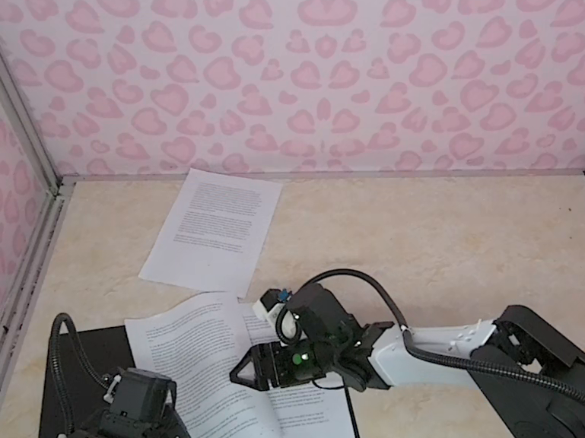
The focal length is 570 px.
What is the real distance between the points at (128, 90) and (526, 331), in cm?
85.7
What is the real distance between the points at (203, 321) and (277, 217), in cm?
28.1
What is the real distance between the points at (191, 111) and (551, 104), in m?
0.721
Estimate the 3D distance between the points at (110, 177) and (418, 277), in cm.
69.7
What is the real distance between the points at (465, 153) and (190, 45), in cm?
61.9
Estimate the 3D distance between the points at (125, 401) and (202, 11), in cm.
66.2
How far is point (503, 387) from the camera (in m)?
0.523
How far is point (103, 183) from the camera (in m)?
1.235
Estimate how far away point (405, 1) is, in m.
0.981
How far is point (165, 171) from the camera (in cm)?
126.1
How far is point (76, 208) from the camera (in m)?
1.198
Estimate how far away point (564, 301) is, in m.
1.043
